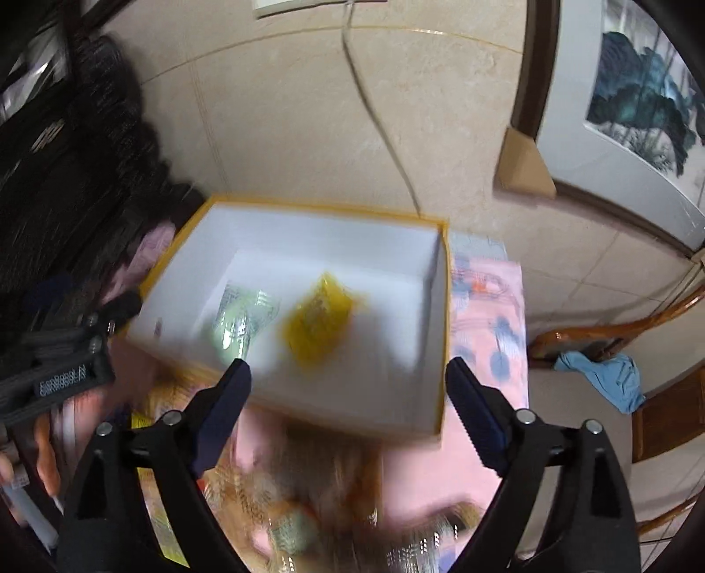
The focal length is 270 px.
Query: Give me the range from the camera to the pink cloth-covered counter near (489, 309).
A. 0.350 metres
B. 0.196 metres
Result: A
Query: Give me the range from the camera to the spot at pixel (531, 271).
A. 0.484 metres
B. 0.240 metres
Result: A
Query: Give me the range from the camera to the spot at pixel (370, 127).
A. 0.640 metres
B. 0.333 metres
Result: B
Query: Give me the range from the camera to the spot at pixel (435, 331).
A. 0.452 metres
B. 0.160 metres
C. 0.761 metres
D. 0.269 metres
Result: D
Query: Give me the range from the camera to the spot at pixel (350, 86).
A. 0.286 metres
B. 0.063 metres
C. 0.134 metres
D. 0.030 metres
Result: A
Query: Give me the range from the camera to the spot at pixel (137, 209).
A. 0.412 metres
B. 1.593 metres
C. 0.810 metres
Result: A
